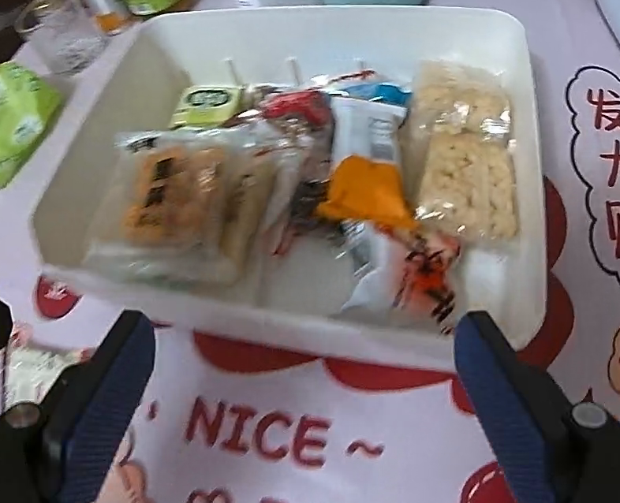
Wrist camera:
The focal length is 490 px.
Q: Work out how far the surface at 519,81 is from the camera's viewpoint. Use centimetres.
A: Estimated at 29.0 cm.
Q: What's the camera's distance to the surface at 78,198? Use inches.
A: Close to 12.8 in.
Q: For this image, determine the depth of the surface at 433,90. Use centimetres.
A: The camera is 32.3 cm from the surface at 433,90.
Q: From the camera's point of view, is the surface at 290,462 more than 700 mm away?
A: No.
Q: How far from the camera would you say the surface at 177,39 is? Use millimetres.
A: Maybe 391 mm.
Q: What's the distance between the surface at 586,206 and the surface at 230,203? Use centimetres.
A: The distance is about 25.8 cm.
